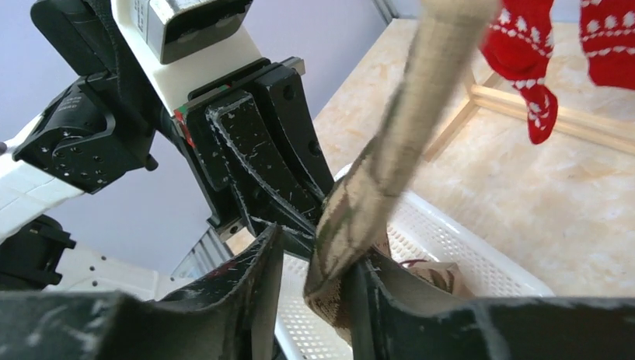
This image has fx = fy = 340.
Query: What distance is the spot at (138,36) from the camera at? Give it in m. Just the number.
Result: 0.16
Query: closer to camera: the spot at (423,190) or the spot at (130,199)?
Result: spot at (423,190)
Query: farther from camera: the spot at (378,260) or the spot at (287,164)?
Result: spot at (287,164)
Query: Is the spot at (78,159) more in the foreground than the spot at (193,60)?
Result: Nope
